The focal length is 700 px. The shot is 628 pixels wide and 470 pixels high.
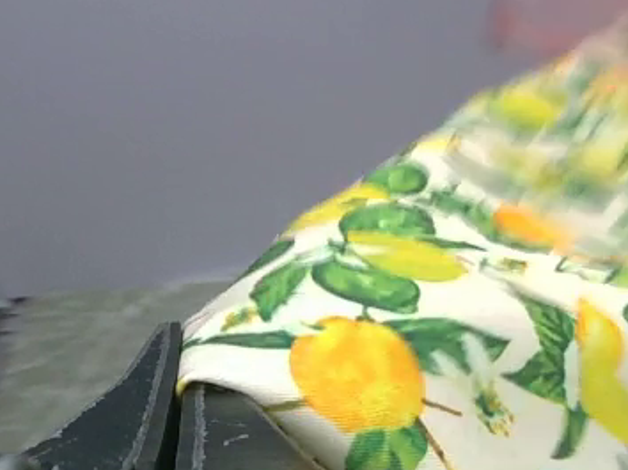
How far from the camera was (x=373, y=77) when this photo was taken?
0.71m

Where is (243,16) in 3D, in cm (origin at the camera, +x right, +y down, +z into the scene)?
(-6.7, -20.4, 65.4)

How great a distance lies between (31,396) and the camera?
698 millimetres

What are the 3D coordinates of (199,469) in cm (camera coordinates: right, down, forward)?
(-1.2, 2.5, 7.2)

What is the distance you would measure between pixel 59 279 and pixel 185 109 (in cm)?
28.2

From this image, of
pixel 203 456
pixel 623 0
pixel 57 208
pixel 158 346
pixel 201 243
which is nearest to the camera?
pixel 203 456

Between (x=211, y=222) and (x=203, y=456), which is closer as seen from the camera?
(x=203, y=456)

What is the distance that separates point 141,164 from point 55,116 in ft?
0.34

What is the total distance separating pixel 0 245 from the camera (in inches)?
30.55

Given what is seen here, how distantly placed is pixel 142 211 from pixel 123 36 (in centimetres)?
20.7

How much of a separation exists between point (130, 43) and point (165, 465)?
63.2cm

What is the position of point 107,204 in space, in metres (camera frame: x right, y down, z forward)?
(-0.233, -0.034, 0.763)

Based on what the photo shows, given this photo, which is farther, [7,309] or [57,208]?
[7,309]

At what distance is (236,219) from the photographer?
80.1cm

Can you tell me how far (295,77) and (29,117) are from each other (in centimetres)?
27.3

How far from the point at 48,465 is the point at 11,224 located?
75.9 centimetres

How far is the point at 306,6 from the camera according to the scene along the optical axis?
658mm

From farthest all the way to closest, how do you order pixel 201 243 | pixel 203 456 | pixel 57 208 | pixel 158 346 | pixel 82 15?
pixel 201 243
pixel 57 208
pixel 82 15
pixel 158 346
pixel 203 456

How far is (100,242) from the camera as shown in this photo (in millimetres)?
794

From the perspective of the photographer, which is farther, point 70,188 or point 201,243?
point 201,243

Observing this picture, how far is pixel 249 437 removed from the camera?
0.277 feet

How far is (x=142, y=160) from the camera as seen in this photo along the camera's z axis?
73.3cm

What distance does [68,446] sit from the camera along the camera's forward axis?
7.9 cm
